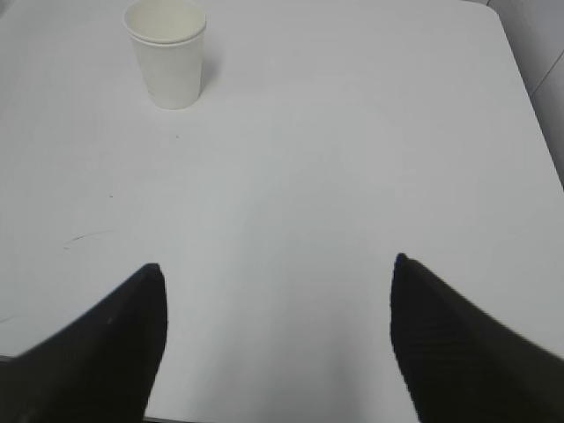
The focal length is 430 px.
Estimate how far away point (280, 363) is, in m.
0.308
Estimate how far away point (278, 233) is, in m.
0.370
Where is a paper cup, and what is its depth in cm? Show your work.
Location: (165, 28)
Endpoints: (136, 54), (202, 54)
Size in the image = 202 - 136 = 66 px
Physical size ≈ 6.0 cm
Distance from the camera = focal length × physical size / size in the image = 430 × 6.0 / 66 = 39.1 cm
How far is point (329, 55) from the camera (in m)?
0.530
